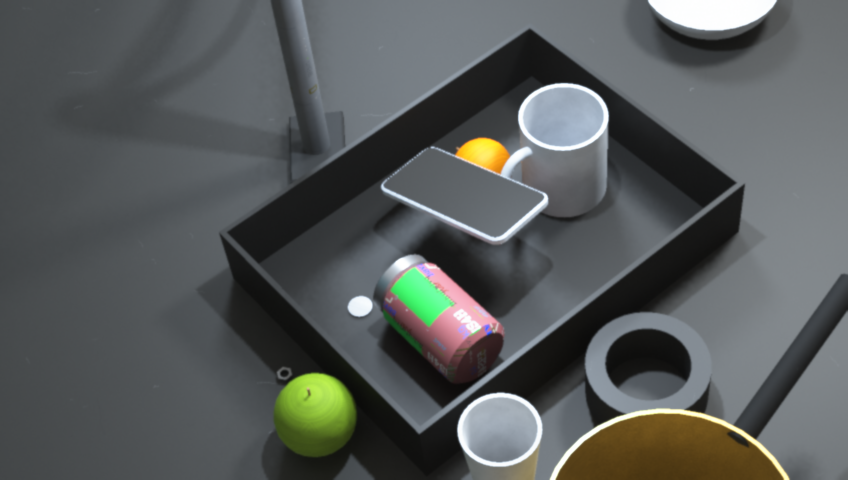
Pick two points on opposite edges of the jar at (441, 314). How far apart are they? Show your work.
Physical span: about 6.7 cm
Endpoints: (413, 345), (463, 291)
Span in pixels = sqrt((463 - 413)^2 + (345 - 291)^2) = 74 px
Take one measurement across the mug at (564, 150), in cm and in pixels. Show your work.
Physical span: about 9.1 cm
Endpoints: (520, 137), (606, 163)
Span in pixels = sqrt((606 - 520)^2 + (163 - 137)^2) = 90 px
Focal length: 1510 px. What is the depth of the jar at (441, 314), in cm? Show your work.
Distance = focal length * physical span / span in pixels = 1510 * 6.7 / 74 = 136.7 cm
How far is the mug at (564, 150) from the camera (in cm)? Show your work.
Distance = focal length * physical span / span in pixels = 1510 * 9.1 / 90 = 152.7 cm
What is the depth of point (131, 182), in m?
1.59
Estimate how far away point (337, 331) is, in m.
1.44
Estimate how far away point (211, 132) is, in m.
1.62
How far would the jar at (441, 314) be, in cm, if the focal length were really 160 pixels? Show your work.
Distance = focal length * physical span / span in pixels = 160 * 6.7 / 74 = 14.5 cm
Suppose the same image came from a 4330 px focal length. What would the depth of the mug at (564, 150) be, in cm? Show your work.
Distance = focal length * physical span / span in pixels = 4330 * 9.1 / 90 = 437.8 cm
